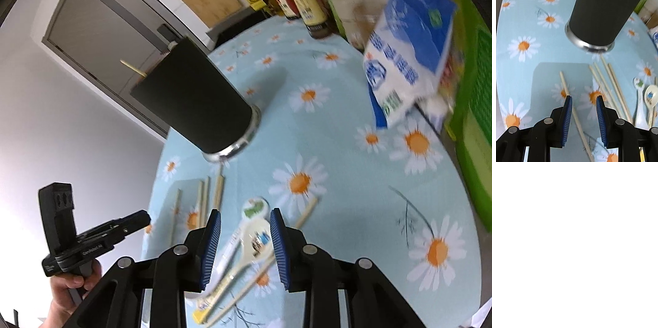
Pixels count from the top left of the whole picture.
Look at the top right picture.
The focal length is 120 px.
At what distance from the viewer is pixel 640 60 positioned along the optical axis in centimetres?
25.7

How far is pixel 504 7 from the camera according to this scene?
0.232 m

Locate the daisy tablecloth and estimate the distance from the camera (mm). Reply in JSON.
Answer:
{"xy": [523, 18], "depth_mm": 227}

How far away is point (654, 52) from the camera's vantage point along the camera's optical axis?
29.6cm

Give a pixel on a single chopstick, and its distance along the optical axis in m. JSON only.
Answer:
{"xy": [567, 89], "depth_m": 0.183}

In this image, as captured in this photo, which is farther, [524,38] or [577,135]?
[524,38]

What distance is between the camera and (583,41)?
0.220 m

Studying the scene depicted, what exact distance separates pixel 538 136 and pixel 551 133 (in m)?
0.011

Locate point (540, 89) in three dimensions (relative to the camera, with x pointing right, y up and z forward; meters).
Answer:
(-0.055, -0.013, 0.174)

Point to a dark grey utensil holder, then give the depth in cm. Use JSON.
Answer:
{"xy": [599, 8], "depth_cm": 15.3}

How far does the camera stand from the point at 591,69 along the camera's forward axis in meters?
0.211

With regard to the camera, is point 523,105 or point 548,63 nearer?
point 523,105

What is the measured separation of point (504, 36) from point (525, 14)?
3.33 inches

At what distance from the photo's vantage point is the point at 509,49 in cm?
18.7

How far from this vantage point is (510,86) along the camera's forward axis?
16.2cm

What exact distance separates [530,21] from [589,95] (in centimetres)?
20.3

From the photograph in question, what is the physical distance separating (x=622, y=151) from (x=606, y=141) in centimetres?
1.4

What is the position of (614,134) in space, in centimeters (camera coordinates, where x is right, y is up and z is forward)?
(2.5, -3.7, 7.2)

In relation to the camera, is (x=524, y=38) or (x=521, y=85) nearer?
(x=521, y=85)

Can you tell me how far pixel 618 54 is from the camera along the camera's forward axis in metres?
0.246
